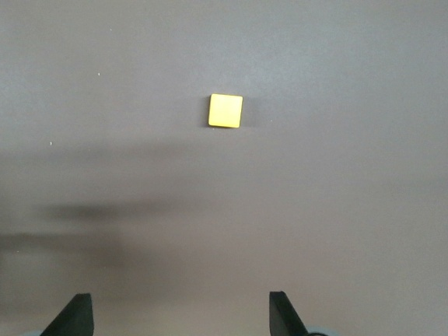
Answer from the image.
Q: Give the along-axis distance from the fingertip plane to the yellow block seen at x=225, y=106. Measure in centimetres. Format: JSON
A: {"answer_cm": 35.4}
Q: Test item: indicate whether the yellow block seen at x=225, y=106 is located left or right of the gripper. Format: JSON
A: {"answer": "right"}
